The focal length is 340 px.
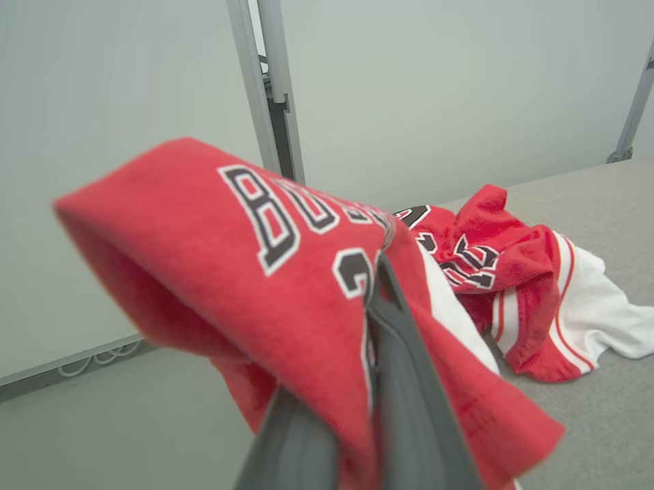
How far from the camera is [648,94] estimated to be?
0.886 meters

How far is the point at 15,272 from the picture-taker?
0.600 metres

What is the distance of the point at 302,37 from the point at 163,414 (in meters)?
0.740

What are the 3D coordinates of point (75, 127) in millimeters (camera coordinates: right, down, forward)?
(-376, -177, 526)

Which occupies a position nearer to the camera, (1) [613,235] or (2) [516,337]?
(2) [516,337]

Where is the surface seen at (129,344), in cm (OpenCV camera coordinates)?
(-45.8, 23.0, 81.5)

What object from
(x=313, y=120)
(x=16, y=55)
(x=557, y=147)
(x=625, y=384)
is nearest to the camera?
(x=625, y=384)

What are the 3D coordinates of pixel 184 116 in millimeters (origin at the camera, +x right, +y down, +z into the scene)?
(-232, -212, 564)

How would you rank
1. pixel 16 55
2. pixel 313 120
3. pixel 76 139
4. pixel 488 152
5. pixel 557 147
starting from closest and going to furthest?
1. pixel 16 55
2. pixel 76 139
3. pixel 313 120
4. pixel 488 152
5. pixel 557 147

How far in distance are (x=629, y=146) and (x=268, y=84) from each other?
48.12 inches

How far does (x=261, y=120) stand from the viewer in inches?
23.96

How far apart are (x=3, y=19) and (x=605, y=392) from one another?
77.1 centimetres

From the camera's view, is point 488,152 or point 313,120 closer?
point 313,120

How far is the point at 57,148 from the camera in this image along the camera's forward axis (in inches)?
20.90

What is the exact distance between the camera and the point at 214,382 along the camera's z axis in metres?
0.714

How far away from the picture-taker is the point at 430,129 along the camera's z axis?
0.731 m

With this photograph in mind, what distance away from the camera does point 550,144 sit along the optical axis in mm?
885

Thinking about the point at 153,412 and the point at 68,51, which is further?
the point at 153,412

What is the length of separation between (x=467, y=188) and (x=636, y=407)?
724 mm

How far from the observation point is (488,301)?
0.241 meters

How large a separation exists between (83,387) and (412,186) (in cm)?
85.7

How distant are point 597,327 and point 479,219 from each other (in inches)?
5.15

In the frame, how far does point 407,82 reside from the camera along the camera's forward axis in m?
0.656
